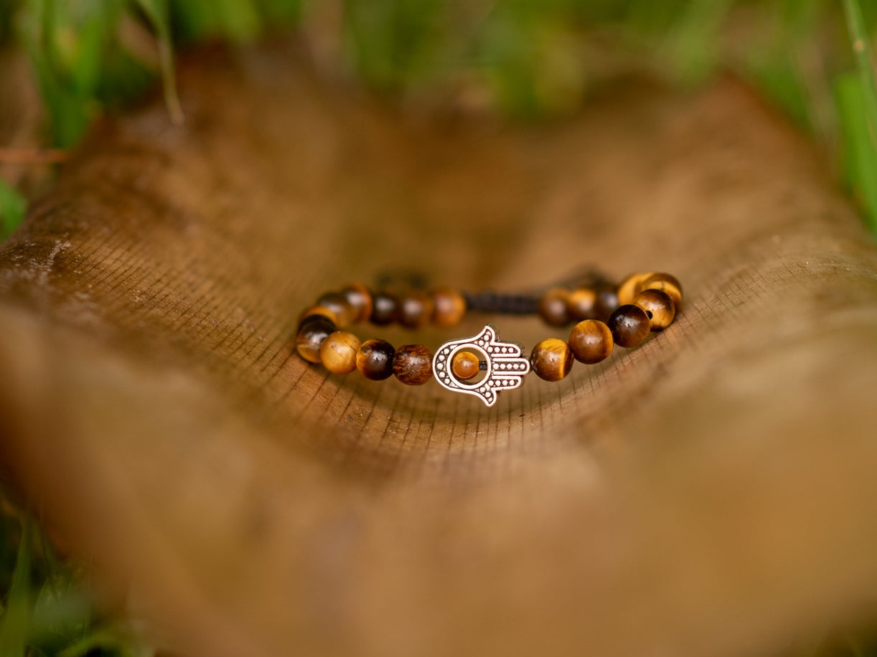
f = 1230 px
(1) Estimate the hamsa palm charm at x=489, y=355's real width, not how big it looks in the image. Measure in mm.
Solution: 14 millimetres
(2) How big is the beaded bracelet at x=485, y=348 along its longest side?
A: 34 millimetres
B: 68 millimetres
Solution: B: 68 millimetres
(3) camera to the beaded bracelet at x=485, y=348 distance pls
A: 134 millimetres
B: 223 millimetres
C: 371 millimetres
Solution: B: 223 millimetres
(4) Estimate the distance from the camera to the hamsa palm charm at x=489, y=355.
A: 618 millimetres
B: 222 millimetres
C: 371 millimetres
Solution: B: 222 millimetres
